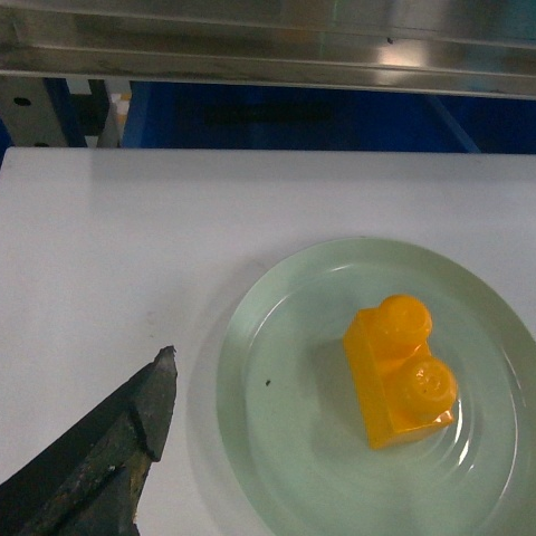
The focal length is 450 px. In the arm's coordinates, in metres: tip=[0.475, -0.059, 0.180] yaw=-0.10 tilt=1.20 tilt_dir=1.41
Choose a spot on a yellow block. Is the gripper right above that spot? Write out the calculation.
Yellow block: at (399, 374)
Spot straight below the gripper: (298, 506)
Gap right in the picture ≈ 0.041 m
Gap up in the picture ≈ 0.045 m
Picture right, in the arm's axes = (cos(yaw), sin(yaw)) = (cos(-0.10), sin(-0.10)) = (0.995, -0.100)
Picture up, in the arm's axes = (-sin(yaw), cos(yaw)) = (0.100, 0.995)
Move = gap right × picture right + gap up × picture up = 0.041 × (0.995, -0.100) + 0.045 × (0.100, 0.995) = (0.045, 0.041) m
Target = tip + move = (0.475, -0.059) + (0.045, 0.041) = (0.520, -0.018) m
Distance to move = √(0.045² + 0.041²) = 0.061 m
Lined up (within 0.02 m)? 0.061 ≥ 0.02, so no
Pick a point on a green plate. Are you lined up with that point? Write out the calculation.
Green plate: at (285, 447)
Spot straight below the gripper: (298, 506)
Gap right in the picture ≈ -0.007 m
Gap up in the picture ≈ 0.025 m
Picture right, in the arm's axes = (cos(yaw), sin(yaw)) = (cos(-0.10), sin(-0.10)) = (0.995, -0.100)
Picture up, in the arm's axes = (-sin(yaw), cos(yaw)) = (0.100, 0.995)
Move = gap right × picture right + gap up × picture up = -0.007 × (0.995, -0.100) + 0.025 × (0.100, 0.995) = (-0.004, 0.026) m
Target = tip + move = (0.475, -0.059) + (-0.004, 0.026) = (0.471, -0.033) m
Distance to move = √((-0.004)² + 0.026²) = 0.026 m
Lined up (within 0.02 m)? 0.026 ≥ 0.02, so no
